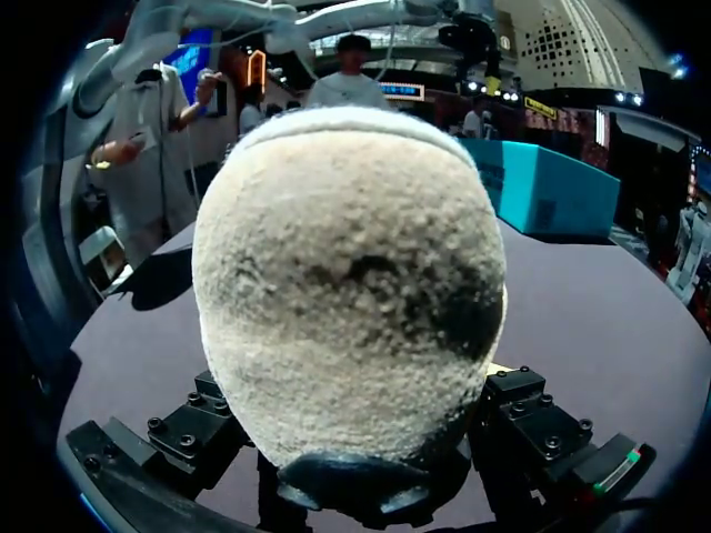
Depth-wise, of the spot at <306, 262> and the spot at <188, 351>, the nearer is the spot at <306, 262>.
The distance from the camera to the spot at <468, 86> is 144.2 inches.
Ranking the spot at <196, 370> and the spot at <488, 183> by depth, the farther comes out as the spot at <488, 183>.
Out of the spot at <439, 104> and the spot at <481, 429>, closest to the camera is the spot at <481, 429>.
A string stretched from the spot at <488, 183> to the spot at <439, 104> would measure 212.3 inches.
